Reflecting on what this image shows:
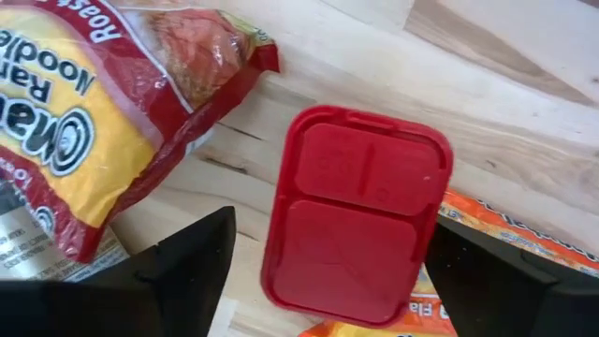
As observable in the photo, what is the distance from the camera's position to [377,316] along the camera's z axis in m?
0.094

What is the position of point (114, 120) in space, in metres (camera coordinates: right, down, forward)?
(-0.062, -0.016, 0.100)

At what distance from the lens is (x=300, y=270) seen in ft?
0.303

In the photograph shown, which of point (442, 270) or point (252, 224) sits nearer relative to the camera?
point (442, 270)

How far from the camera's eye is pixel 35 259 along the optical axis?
5.30 inches

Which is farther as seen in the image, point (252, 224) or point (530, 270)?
point (252, 224)

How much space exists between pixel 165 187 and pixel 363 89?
0.411 ft

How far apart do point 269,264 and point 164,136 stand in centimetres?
5.9

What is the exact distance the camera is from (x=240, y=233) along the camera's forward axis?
18.1cm

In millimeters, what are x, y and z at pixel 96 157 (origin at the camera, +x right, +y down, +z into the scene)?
(-66, -4, 98)

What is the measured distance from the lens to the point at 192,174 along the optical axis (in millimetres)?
175

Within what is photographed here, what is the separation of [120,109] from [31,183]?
4.4cm

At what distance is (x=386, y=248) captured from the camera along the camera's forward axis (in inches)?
3.50

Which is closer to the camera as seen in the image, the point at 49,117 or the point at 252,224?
the point at 49,117

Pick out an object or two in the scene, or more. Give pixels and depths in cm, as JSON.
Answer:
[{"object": "flat red rectangular tin", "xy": [356, 215], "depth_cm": 8.7}, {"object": "orange packet", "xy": [430, 319], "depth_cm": 15.2}]

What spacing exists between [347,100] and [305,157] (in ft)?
0.275

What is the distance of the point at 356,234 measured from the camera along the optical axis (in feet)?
0.290

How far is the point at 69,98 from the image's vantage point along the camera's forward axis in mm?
105
